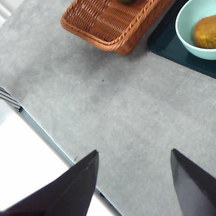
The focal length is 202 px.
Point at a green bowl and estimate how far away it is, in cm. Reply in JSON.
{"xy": [191, 37], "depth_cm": 34.0}
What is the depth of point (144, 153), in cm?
31.7
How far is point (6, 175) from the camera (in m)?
0.401
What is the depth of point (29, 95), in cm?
47.2
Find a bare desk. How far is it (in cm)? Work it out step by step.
Location: (134, 117)
Edges: (100, 187), (165, 59)
Apparent span = sqrt((165 - 100)^2 + (187 - 59)^2) = 144 px
Real span ≈ 24.8 cm
Distance = focal length * real span / apparent span = 202 * 24.8 / 144 = 34.8 cm
